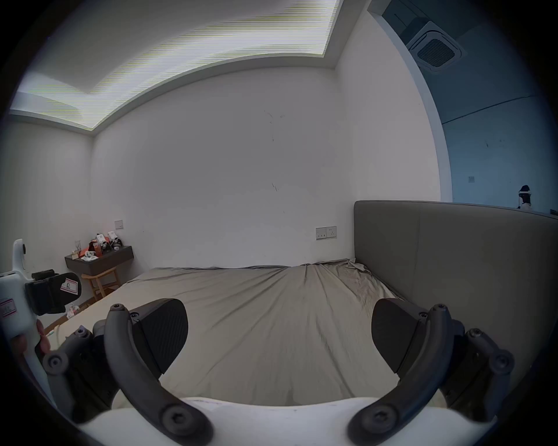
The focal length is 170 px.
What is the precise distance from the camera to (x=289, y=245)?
4.432 feet

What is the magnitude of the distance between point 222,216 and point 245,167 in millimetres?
446

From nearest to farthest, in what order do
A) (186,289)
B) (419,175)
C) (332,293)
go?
(419,175), (332,293), (186,289)

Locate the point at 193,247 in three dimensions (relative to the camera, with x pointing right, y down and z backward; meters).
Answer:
(-0.764, 0.217, -1.345)

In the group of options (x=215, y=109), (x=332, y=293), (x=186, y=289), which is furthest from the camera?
(x=215, y=109)

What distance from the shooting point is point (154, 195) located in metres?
1.27

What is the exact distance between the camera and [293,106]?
1.19 metres

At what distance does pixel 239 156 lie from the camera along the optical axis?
1.25m

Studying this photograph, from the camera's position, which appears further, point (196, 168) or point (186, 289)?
point (196, 168)

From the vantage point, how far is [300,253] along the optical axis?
1.36 meters

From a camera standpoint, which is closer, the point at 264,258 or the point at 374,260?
the point at 374,260

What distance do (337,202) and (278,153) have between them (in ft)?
2.05

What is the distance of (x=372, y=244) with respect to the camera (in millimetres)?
1012

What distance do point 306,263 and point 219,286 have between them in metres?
0.73

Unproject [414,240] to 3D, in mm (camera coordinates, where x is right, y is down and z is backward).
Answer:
(626, 77, -597)

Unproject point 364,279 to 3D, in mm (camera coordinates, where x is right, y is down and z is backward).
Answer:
(571, 374, -966)

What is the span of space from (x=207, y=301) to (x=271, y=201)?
0.86 metres

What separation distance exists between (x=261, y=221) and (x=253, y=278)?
44.9 centimetres

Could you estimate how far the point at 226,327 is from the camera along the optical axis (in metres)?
0.64

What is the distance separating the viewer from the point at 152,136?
1.19 meters

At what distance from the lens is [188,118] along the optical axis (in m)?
1.18

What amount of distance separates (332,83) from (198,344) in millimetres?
2112

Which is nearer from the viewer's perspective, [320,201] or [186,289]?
[186,289]
